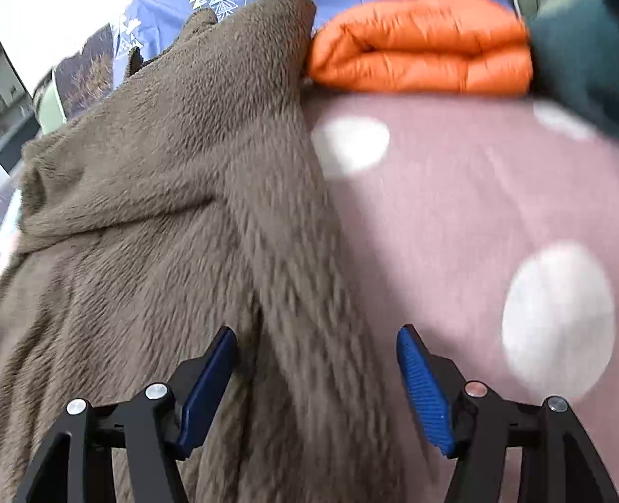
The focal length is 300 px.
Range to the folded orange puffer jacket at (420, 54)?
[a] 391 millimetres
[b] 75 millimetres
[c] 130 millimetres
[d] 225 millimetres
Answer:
d
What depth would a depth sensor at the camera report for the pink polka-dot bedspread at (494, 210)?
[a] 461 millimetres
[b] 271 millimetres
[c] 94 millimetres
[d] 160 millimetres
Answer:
d
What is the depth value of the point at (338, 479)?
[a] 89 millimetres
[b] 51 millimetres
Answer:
a
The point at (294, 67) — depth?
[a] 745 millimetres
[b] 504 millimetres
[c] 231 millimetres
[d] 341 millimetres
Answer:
c
